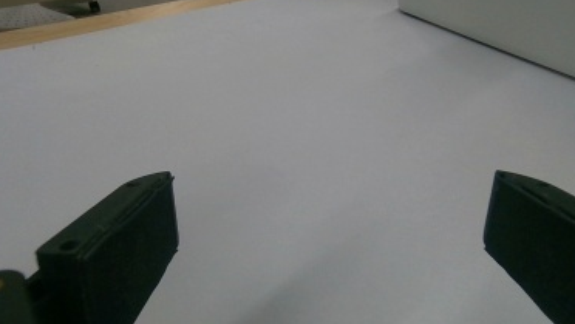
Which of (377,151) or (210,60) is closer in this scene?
(377,151)

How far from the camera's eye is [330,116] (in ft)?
0.827

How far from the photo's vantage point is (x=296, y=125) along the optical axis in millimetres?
241

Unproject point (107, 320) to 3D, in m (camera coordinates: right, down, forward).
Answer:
(-0.034, 0.030, 0.063)

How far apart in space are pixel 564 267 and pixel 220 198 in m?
0.154

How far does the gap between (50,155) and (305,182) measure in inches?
6.15

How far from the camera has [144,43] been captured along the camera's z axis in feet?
1.051

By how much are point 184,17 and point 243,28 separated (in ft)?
0.229

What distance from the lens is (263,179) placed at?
20.1 cm

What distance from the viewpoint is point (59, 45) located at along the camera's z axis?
30.8 cm

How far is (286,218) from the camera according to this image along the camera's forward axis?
18.1cm

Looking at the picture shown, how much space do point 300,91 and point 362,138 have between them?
70mm

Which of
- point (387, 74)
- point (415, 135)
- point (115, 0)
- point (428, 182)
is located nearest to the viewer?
point (428, 182)

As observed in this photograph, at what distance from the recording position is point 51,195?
0.605 ft

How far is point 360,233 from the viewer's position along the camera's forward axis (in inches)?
6.93

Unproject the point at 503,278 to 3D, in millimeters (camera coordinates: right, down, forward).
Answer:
(106, 57, 160)

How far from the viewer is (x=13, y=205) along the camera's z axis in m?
0.177

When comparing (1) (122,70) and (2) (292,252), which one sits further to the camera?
(1) (122,70)

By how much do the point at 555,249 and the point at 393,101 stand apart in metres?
0.216

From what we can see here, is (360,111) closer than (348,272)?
No

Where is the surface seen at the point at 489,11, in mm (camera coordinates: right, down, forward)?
(210, -157, 343)

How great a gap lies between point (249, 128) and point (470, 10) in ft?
0.954

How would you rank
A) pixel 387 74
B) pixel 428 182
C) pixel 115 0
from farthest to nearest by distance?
pixel 115 0
pixel 387 74
pixel 428 182
